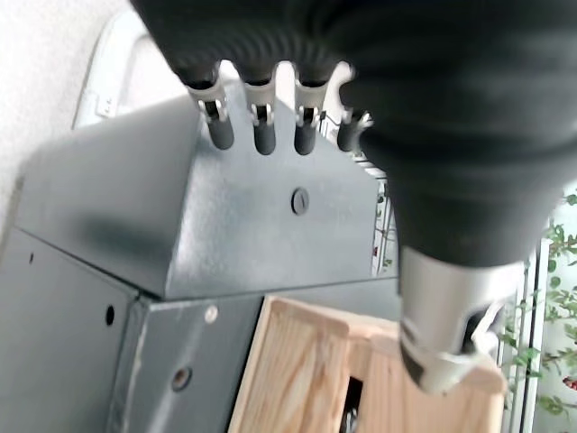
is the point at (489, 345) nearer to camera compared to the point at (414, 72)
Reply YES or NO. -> NO
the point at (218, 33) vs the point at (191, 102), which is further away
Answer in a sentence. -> Of the two, the point at (218, 33) and the point at (191, 102), the farther is the point at (191, 102).
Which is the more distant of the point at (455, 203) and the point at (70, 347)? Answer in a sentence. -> Of the point at (455, 203) and the point at (70, 347), the more distant from the viewpoint is the point at (70, 347).
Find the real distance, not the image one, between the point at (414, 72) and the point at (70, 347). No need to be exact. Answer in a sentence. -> The point at (70, 347) lies at a distance from the point at (414, 72) of about 0.22 meters.
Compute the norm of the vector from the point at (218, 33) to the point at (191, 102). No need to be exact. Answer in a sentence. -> The point at (218, 33) and the point at (191, 102) sit about 0.10 meters from each other.
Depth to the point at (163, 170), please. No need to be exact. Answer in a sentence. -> The distance between the lens and the point at (163, 170) is 0.15 meters.
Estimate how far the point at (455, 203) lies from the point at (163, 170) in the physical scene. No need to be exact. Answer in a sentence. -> A string stretched from the point at (163, 170) to the point at (455, 203) would measure 0.14 meters.
